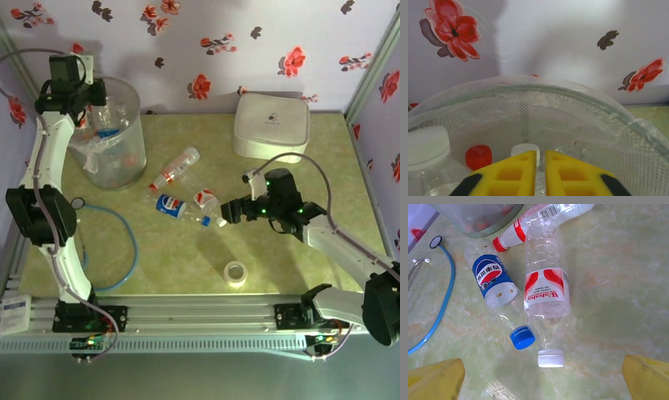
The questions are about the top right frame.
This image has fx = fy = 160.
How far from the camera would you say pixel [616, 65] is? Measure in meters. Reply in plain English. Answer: Along the camera's viewing axis, pixel [616, 65] is 0.352 meters out.
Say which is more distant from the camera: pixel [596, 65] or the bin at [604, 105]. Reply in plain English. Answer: From the camera's viewpoint, the farther of pixel [596, 65] and the bin at [604, 105] is pixel [596, 65].
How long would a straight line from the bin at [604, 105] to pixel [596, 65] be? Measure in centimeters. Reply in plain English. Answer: distance from the bin at [604, 105] to pixel [596, 65] is roughly 22.9 centimeters
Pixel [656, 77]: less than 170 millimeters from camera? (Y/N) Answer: N
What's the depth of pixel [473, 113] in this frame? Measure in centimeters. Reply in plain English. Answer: The camera sees pixel [473, 113] at a depth of 15.4 centimeters.
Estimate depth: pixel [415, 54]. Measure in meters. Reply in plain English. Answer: From the viewpoint of this photo, pixel [415, 54] is 0.284 meters away.
